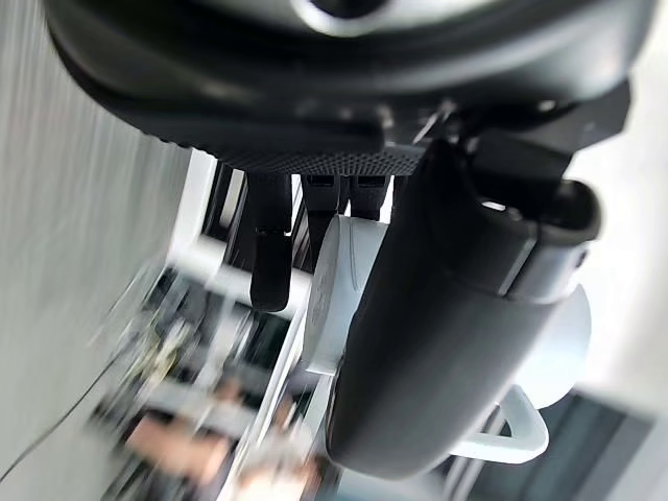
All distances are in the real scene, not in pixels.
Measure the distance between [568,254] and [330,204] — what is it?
0.098 metres

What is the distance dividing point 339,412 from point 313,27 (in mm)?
68

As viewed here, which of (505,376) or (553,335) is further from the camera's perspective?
(553,335)

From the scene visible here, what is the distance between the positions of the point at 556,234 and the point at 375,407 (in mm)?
42

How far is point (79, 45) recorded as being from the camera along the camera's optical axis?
0.043 m

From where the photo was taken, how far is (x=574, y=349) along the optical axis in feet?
0.403

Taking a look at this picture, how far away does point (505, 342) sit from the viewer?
0.048m

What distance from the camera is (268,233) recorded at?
138mm

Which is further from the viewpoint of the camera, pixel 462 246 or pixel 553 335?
pixel 553 335

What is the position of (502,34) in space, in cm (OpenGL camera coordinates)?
(1.8, 2.7, -3.6)

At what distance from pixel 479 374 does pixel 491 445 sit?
0.078 m

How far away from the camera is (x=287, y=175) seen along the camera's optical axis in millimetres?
119

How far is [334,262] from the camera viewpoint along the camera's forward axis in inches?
4.46

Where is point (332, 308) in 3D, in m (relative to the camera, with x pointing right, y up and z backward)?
(-0.005, -0.016, -0.109)

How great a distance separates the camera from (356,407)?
63 millimetres

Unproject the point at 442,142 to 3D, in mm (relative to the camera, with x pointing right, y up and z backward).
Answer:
(14, 19, -48)

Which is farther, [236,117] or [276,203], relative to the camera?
[276,203]

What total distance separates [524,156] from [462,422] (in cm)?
4.7

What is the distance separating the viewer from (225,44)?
1.55 inches

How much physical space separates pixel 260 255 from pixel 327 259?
36mm

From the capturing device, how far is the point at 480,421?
60 mm
